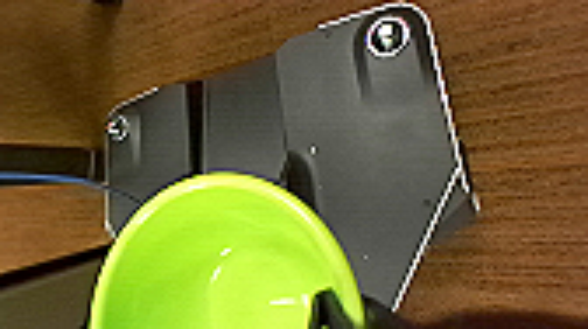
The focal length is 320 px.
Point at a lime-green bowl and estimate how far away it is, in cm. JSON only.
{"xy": [218, 257], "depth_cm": 16.9}
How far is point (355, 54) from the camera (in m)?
0.45
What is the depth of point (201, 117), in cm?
62.1
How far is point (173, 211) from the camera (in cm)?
14.6
